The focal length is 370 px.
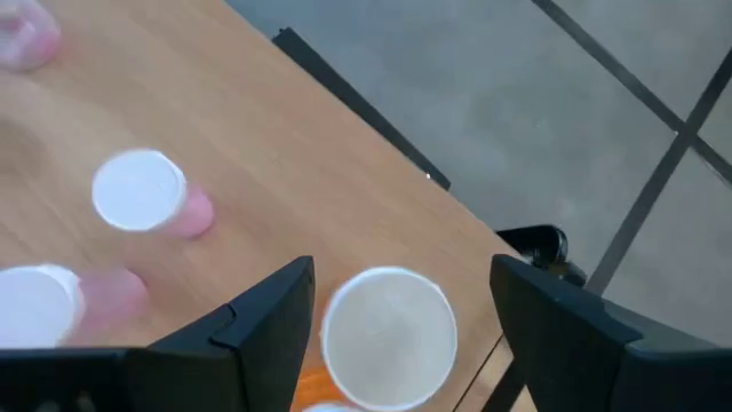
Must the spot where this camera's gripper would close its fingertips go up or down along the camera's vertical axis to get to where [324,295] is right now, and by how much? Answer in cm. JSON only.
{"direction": "down", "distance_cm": 2.6}

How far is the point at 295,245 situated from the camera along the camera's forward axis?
0.604 feet

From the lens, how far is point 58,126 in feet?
0.566

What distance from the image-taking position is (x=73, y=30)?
0.593 ft

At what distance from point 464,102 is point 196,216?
4.324 ft

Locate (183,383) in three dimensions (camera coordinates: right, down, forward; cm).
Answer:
(-2.3, 2.1, 4.4)

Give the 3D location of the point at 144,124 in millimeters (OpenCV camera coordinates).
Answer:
(-113, -40, 180)

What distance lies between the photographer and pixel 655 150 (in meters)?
1.497

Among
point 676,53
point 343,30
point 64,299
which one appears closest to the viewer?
point 64,299

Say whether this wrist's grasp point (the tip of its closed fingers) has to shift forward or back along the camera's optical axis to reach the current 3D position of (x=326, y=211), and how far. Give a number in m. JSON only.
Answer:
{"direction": "forward", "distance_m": 0.080}

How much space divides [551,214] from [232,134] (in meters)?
1.375

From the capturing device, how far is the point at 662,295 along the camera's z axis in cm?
139.3

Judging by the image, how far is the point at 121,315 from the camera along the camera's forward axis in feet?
0.538

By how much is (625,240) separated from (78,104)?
1654 mm

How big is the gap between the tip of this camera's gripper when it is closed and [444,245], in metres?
0.093

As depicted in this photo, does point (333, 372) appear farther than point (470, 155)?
No

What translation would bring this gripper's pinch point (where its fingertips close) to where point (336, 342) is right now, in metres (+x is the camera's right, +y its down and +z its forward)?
(-0.022, 0.024, 0.007)

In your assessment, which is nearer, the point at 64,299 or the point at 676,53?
the point at 64,299

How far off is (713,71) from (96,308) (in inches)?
90.22

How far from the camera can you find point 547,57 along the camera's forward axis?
57.41 inches

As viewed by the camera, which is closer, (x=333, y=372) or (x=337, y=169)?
(x=333, y=372)

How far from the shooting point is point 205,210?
0.545ft

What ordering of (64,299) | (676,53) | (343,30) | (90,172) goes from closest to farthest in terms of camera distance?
1. (64,299)
2. (90,172)
3. (343,30)
4. (676,53)

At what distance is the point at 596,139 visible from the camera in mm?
1444

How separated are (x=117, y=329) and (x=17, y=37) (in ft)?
0.481

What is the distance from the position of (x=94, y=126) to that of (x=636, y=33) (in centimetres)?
201.6

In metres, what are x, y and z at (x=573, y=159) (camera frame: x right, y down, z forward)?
(0.762, -0.179, 1.408)
